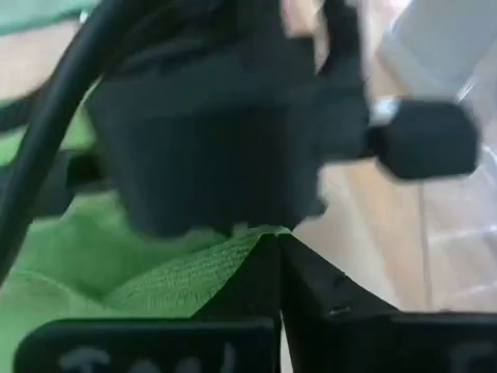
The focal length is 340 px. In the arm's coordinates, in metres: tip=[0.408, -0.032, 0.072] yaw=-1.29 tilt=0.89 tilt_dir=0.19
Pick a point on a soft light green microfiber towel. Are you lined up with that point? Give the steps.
Soft light green microfiber towel: at (94, 270)
Going straight down, the gripper lands at: (275, 245)
Error right in the picture ~ -0.079 m
Error up in the picture ~ 0.011 m, ignoring height (the point only appears below the landing spot because of the viewpoint)
Picture right, in the arm's axes = (cos(yaw), sin(yaw)) = (cos(-1.29), sin(-1.29)) = (0.277, -0.961)
Picture up, in the arm's axes = (-sin(yaw), cos(yaw)) = (0.961, 0.277)
Move = error right * picture right + error up * picture up = -0.079 * (0.277, -0.961) + 0.011 * (0.961, 0.277) = (-0.011, 0.079) m
Goal = tip + move = (0.408, -0.032) + (-0.011, 0.079) = (0.397, 0.047) m
Length of the move = sqrt((-0.011)**2 + 0.079**2) = 0.080 m
Lined up (within 0.02 m)? 0.080 >= 0.02, so no
